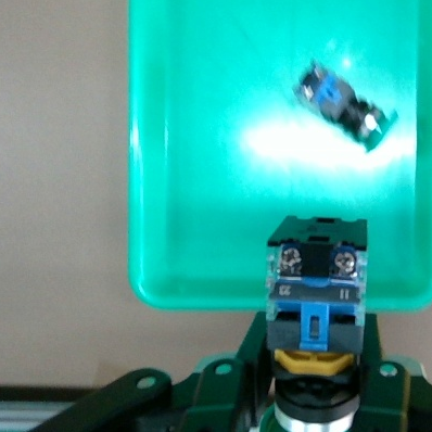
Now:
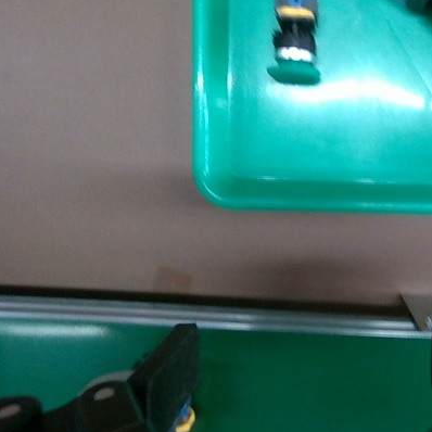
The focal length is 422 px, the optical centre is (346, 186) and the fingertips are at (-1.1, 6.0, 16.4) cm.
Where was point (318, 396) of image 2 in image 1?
out of view
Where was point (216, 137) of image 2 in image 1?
[151, 243]
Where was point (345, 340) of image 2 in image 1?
out of view
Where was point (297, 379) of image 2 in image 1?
out of view
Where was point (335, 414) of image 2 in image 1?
out of view
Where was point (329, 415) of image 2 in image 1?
out of view
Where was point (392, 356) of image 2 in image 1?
out of view
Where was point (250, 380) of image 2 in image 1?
out of view
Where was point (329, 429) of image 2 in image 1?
out of view
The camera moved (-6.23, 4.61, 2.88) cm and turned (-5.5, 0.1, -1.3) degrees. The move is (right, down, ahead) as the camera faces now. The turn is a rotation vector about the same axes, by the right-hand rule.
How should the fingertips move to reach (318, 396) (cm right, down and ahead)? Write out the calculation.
Same point in image 1: out of view, so can't triangulate
Depth ≈ 28.2 cm
Right of the camera ≈ -1.9 cm
Down from the camera ≈ 14.2 cm
From the fingertips = (right, down, depth) - fingertips = (-1.9, 14.2, 28.2) - (-1.1, 6.0, 16.4) = (-0.8, 8.2, 11.8) cm
Between the fingers? no
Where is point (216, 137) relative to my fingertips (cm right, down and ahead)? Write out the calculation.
Same point in image 1: (151, 243)
Lens distortion: small
Corrected for the turn = (151, 243) rotated by (5.5, -0.1, 1.3) degrees = (151, 198)
Shift in x = 151 - 216 = -65 px
Pixels from centre = 151 - 346 = -195 px
Depth = (focal length · move right - pixels from centre · move ahead) / shift = (422 · (-6.23) - (-195) · 2.88) / (-65) = (-2629.06 - (-561.6)) / (-65) = -2067.46 / (-65) = 31.8 cm
Right of the camera = (x - centre x) · depth / focal length = (216 - 346) · 31.8 / 422 = -9.8 cm
Down from the camera = (y - centre y) · depth / focal length = (137 - 186) · 31.8 / 422 = -3.7 cm
From the fingertips = (right, down, depth) - fingertips = (-9.8, -3.7, 31.8) - (-1.1, 6.0, 16.4) = (-8.7, -9.7, 15.4) cm
Between the fingers? no
